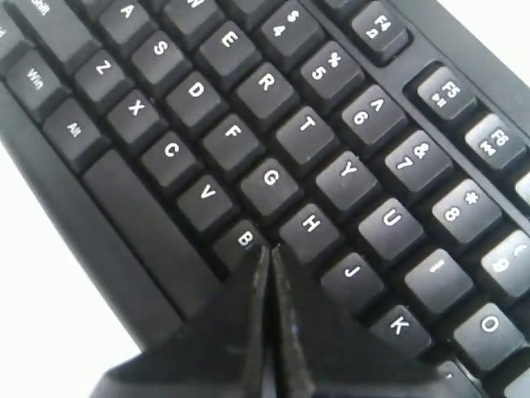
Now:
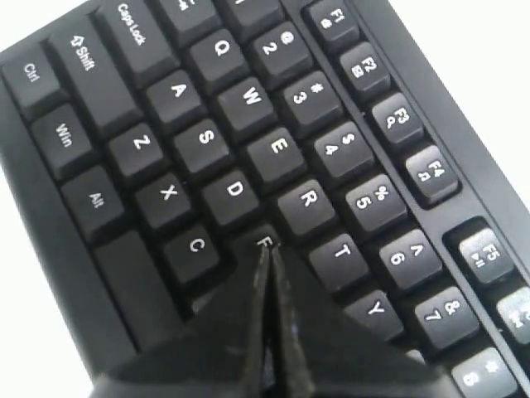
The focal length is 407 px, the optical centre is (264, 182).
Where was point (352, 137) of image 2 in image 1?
[295, 13]
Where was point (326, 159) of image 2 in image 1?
[275, 40]
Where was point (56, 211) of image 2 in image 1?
[43, 150]
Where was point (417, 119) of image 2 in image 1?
out of view
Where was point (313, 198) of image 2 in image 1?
[269, 80]
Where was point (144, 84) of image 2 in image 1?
[96, 15]
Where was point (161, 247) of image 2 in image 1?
[140, 159]
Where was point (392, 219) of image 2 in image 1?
[348, 81]
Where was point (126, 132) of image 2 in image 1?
[88, 62]
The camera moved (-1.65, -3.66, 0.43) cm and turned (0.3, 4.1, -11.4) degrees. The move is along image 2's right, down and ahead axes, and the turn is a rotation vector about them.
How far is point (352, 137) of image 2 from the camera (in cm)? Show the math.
Same point in image 1: (295, 13)
Lens distortion: small
Without the rotation = (295, 13) rotated by (-0.3, -4.1, 11.4) degrees = (298, 23)
Parallax in y = 23 - 137 = -114 px
Pixels from centre = 23 - 182 = -159 px
Depth = (focal length * move down - pixels from centre * move ahead) / parallax = (407 * (-3.66) - (-159) * 0.43) / (-114) = (-1489.62 - (-68.37)) / (-114) = -1421.25 / (-114) = 12.5 cm
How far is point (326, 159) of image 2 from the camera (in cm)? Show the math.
Same point in image 1: (275, 40)
Lens distortion: small
Without the rotation = (275, 40) rotated by (-0.3, -4.1, 11.4) degrees = (274, 45)
Parallax in y = 45 - 159 = -114 px
Pixels from centre = 45 - 182 = -137 px
Depth = (focal length * move down - pixels from centre * move ahead) / parallax = (407 * (-3.66) - (-137) * 0.43) / (-114) = (-1489.62 - (-58.91)) / (-114) = -1430.71 / (-114) = 12.6 cm
